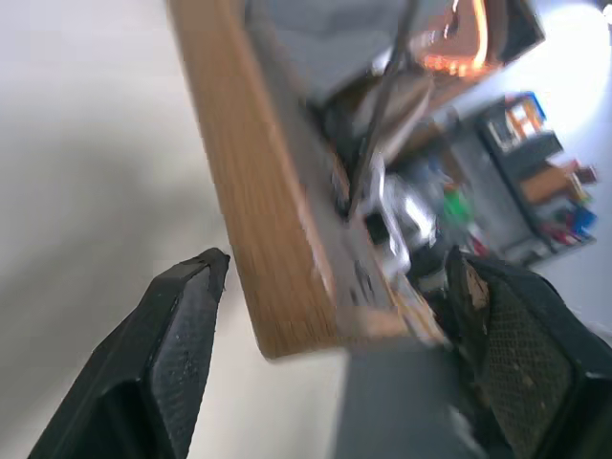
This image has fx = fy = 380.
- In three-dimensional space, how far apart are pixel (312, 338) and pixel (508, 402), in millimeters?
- Close to 41 mm.
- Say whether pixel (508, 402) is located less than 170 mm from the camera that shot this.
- yes
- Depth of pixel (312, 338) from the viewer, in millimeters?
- Roughly 85 mm.
